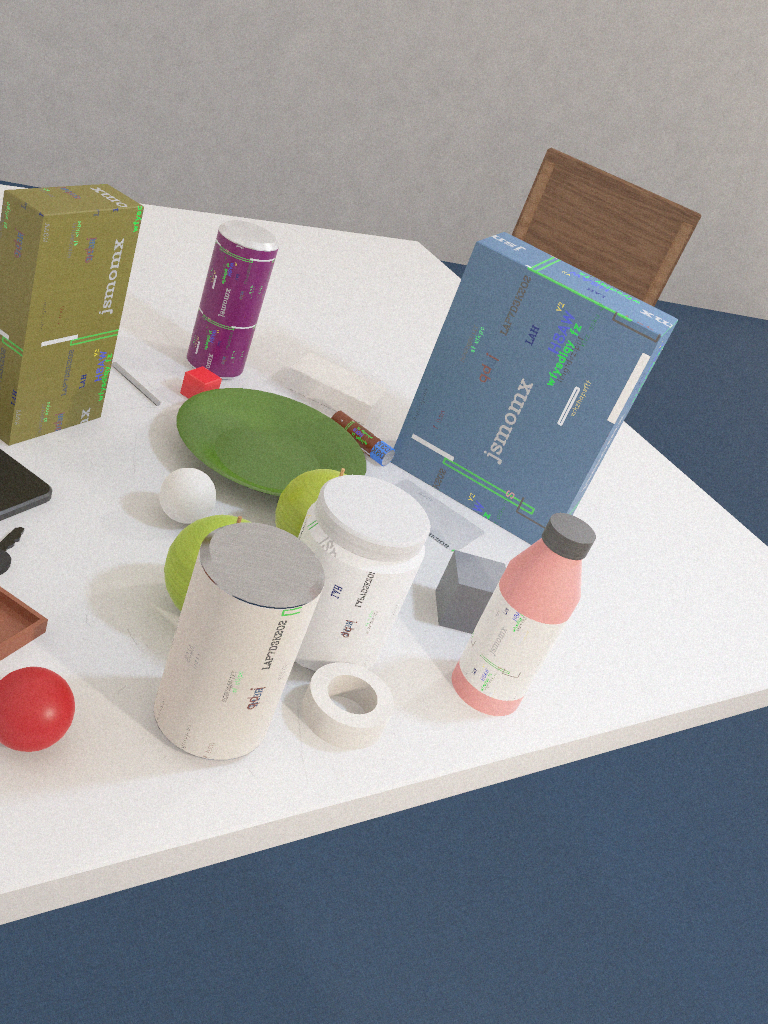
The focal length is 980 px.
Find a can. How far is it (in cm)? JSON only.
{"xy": [236, 639], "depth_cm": 48.9}
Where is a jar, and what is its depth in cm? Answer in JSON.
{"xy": [360, 567], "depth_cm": 57.4}
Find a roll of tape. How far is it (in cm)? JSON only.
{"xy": [339, 721], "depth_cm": 57.1}
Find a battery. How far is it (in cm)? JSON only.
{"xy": [366, 439], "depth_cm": 86.5}
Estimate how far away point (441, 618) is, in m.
0.706
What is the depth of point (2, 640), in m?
0.558
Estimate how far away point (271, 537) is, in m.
0.517
